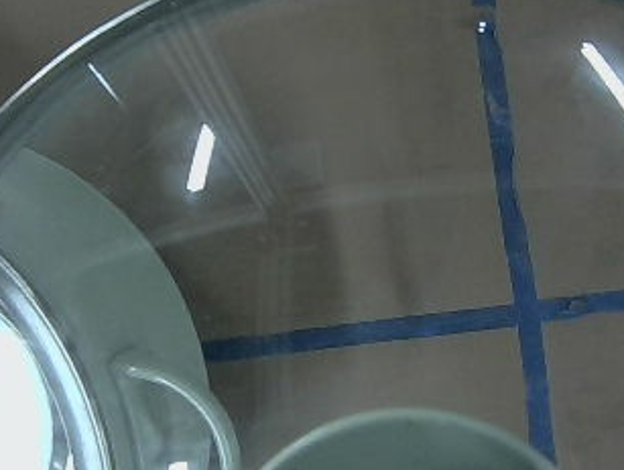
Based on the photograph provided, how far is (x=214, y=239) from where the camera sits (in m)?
0.424

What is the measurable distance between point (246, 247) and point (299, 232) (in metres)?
0.025

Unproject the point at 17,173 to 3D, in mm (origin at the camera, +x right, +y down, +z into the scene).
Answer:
(-65, -14, 211)

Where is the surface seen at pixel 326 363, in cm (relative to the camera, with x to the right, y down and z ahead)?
(0.6, 5.7, 42.4)

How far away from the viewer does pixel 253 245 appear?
1.386 ft

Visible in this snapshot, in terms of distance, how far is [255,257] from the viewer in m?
0.423

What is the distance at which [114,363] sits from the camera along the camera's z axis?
31.8cm

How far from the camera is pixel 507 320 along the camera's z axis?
16.23 inches

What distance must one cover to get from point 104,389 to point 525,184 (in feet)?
0.650

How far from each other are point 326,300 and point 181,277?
66 millimetres

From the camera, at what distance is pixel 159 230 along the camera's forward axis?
420mm

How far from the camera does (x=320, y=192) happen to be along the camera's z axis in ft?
1.366

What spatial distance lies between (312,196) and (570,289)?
0.119 metres

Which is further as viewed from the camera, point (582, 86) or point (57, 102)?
point (582, 86)

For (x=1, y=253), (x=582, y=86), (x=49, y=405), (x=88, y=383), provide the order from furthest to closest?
(x=582, y=86)
(x=49, y=405)
(x=88, y=383)
(x=1, y=253)

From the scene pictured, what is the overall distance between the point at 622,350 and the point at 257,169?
177mm

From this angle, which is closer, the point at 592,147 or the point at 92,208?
the point at 92,208

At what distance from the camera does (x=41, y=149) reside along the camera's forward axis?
211 millimetres

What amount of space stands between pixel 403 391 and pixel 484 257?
0.229 ft

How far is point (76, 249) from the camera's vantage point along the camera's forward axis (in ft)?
1.055

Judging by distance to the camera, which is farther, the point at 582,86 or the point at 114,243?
the point at 582,86

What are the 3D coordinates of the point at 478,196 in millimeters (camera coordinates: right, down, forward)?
(72, -17, 408)

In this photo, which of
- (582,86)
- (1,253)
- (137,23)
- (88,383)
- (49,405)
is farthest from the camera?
(582,86)
